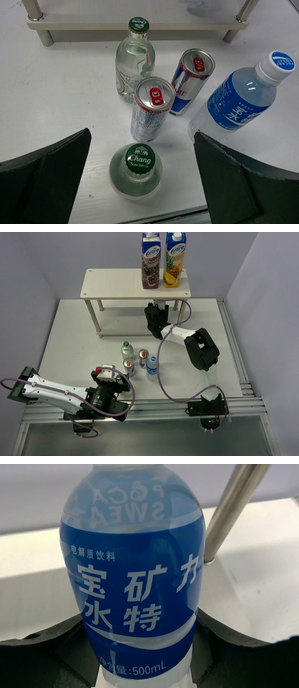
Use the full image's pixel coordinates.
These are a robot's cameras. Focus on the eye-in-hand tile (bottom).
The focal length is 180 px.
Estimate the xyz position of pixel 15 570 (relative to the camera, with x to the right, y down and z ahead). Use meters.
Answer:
(-0.169, -0.006, 0.224)

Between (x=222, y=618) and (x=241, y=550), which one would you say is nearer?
(x=222, y=618)

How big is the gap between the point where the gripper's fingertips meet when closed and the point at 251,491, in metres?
0.13

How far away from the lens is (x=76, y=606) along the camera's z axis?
0.21 meters

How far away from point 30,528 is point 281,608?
1.480ft

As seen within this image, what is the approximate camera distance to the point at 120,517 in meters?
0.06

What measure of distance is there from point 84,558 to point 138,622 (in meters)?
0.03

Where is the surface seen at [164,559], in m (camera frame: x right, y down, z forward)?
(0.004, -0.006, 0.066)

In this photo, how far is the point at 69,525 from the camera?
2.65 inches

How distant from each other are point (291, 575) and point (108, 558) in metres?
0.37

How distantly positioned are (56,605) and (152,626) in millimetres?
173

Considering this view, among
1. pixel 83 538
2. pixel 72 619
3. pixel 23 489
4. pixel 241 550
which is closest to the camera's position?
pixel 83 538

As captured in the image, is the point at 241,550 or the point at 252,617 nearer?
the point at 252,617

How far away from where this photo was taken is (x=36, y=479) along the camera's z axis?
265 mm

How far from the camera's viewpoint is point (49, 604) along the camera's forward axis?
20.8cm

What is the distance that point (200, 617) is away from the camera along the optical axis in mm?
95

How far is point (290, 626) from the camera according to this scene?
0.28 meters

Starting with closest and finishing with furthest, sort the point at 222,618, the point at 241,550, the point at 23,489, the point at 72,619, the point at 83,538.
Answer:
the point at 83,538 < the point at 72,619 < the point at 222,618 < the point at 23,489 < the point at 241,550

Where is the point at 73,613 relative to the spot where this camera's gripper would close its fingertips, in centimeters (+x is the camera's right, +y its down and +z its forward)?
(-8.4, 2.4, 5.6)

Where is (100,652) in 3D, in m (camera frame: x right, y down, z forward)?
(-0.024, 0.035, 0.084)

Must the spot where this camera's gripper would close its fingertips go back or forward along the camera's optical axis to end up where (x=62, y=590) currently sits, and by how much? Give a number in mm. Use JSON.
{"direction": "forward", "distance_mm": 67}

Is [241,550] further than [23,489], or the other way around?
[241,550]

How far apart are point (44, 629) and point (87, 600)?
0.074ft

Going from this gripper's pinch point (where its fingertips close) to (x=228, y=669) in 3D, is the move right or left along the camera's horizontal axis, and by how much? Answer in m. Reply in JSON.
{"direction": "right", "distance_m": 0.030}

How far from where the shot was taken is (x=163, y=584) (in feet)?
0.23

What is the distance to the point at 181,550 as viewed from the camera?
0.07 meters

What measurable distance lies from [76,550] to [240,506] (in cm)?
16.0
